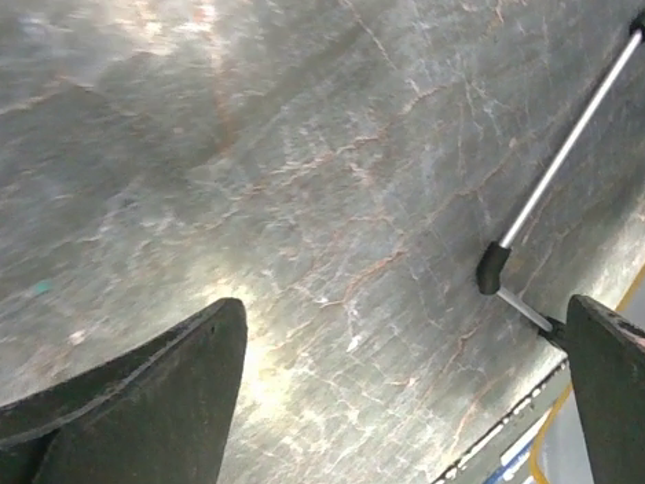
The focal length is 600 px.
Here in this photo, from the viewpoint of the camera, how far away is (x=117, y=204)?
0.492ft

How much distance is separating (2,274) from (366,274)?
11.8cm

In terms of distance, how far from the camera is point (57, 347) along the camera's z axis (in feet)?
0.519

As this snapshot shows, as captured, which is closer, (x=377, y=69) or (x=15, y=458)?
(x=15, y=458)

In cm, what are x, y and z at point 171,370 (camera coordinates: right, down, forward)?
(-2.6, 2.3, 11.0)

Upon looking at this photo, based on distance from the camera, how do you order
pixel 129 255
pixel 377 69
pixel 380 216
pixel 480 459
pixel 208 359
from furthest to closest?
1. pixel 480 459
2. pixel 380 216
3. pixel 377 69
4. pixel 129 255
5. pixel 208 359

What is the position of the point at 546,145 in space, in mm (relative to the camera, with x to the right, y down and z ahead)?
(102, -44, 259)

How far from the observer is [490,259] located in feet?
0.883

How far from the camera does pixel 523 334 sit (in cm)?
33.9

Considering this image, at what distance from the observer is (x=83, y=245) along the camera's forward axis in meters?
0.150

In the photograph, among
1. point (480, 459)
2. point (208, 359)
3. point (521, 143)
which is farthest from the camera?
point (480, 459)

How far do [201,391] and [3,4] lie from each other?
0.267ft

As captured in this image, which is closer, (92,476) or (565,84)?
(92,476)

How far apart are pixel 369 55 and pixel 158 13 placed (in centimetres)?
6.3

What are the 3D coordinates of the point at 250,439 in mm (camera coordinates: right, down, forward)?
(-25, 72, 223)

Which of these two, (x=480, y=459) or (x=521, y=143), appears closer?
(x=521, y=143)

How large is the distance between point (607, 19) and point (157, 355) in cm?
23.4

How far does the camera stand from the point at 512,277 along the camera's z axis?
0.297 m

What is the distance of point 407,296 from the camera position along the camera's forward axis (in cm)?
24.5

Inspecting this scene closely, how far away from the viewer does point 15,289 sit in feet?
0.477

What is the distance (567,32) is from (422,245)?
10.5 centimetres

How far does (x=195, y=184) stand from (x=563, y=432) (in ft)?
0.896

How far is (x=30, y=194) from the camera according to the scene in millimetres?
137
